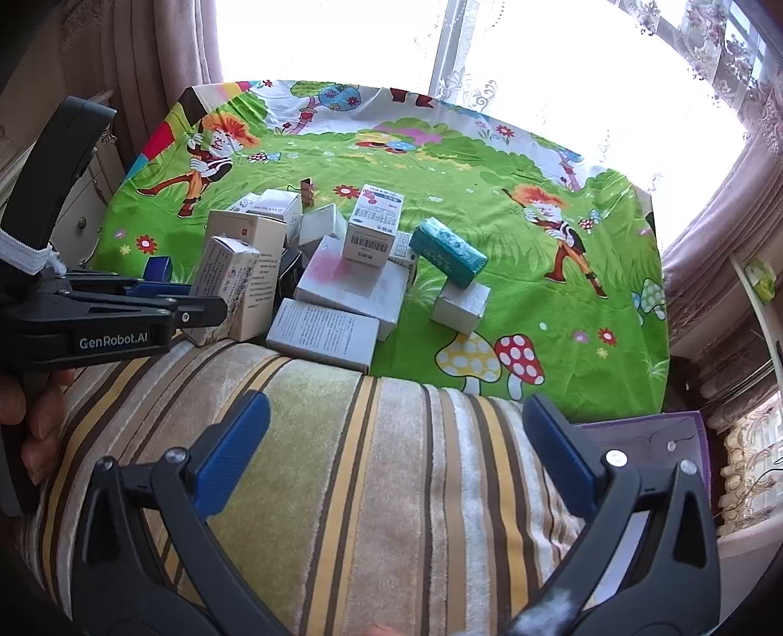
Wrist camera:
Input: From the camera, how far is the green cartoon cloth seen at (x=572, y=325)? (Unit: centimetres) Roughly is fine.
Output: The distance from the camera to the green cartoon cloth seen at (x=572, y=325) is 32 cm.
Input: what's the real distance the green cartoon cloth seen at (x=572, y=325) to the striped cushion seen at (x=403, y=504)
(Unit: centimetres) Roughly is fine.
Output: The green cartoon cloth seen at (x=572, y=325) and the striped cushion seen at (x=403, y=504) are 30 cm apart.
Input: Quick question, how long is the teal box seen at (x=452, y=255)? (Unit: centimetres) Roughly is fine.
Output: The true length of the teal box seen at (x=452, y=255), not its pixel size, is 7 cm.
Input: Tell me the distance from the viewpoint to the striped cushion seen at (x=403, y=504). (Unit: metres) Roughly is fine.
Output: From the lens, the striped cushion seen at (x=403, y=504) is about 0.12 m away.
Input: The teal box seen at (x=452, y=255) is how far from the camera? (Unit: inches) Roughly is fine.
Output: In this image, the depth of the teal box seen at (x=452, y=255) is roughly 10 in.
